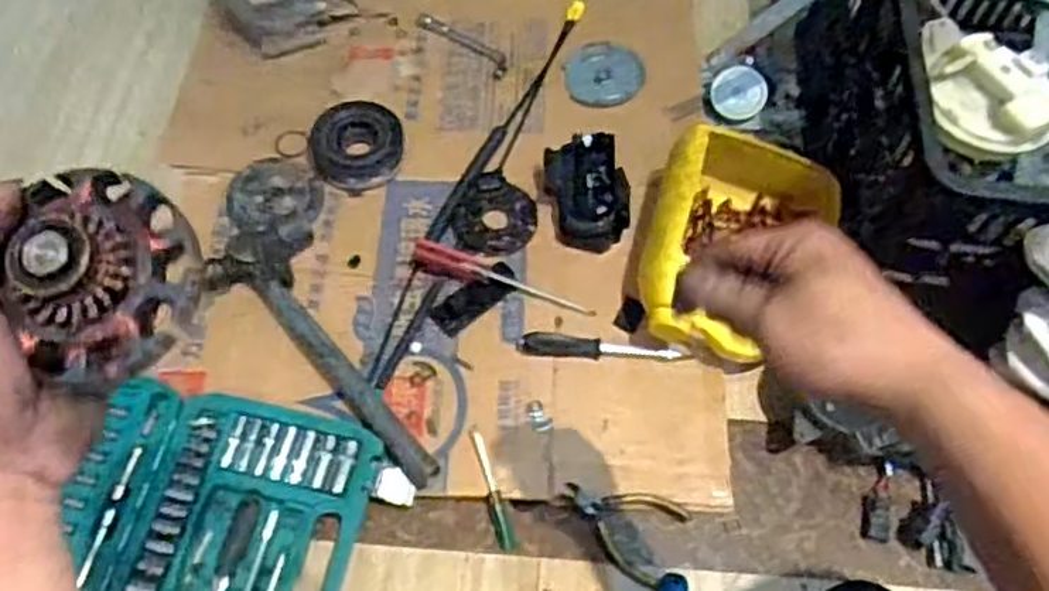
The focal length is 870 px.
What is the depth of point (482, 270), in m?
0.890
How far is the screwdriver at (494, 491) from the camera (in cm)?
81.2
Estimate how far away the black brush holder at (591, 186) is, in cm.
92.0
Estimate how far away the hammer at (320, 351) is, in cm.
84.9
